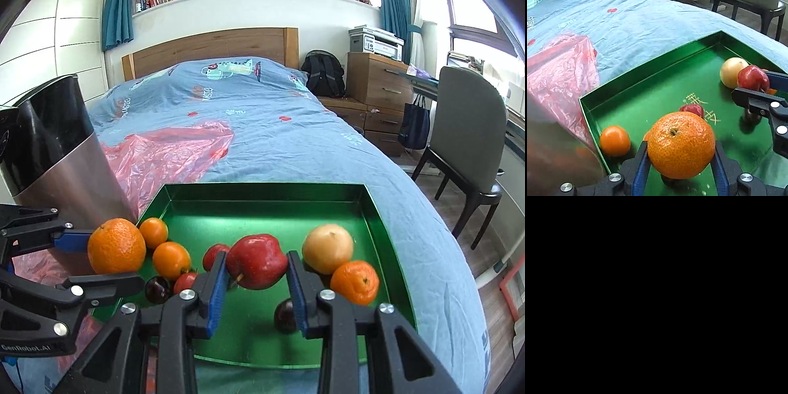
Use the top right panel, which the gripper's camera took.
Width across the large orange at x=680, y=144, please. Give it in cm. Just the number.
4.4
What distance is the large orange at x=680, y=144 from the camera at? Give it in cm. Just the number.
9.2
